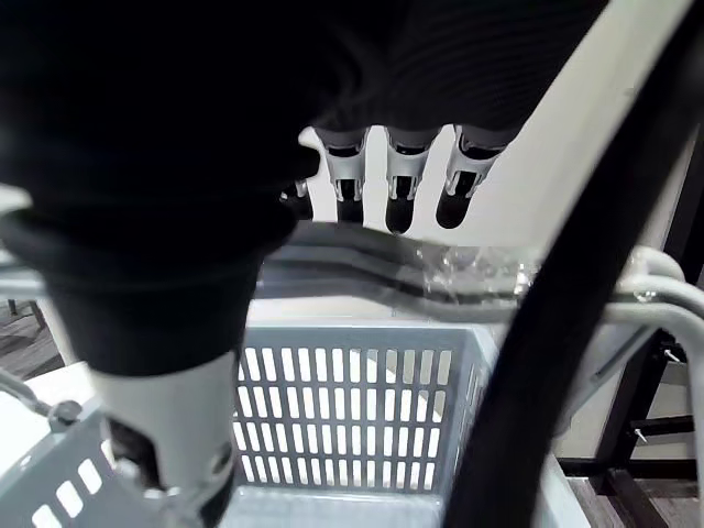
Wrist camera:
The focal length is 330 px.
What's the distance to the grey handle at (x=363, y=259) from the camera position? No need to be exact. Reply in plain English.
It's roughly 103 mm from the lens.

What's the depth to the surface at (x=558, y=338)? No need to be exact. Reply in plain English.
60 mm from the camera.

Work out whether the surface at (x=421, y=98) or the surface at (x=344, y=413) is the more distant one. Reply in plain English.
Looks like the surface at (x=344, y=413).

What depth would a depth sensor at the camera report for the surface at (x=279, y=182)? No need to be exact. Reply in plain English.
It's roughly 59 mm from the lens.

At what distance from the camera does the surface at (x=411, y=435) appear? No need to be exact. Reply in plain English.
287 mm, roughly.

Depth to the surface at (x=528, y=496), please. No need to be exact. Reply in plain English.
70 mm, roughly.

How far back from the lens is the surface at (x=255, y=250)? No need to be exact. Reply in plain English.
Depth: 60 mm.

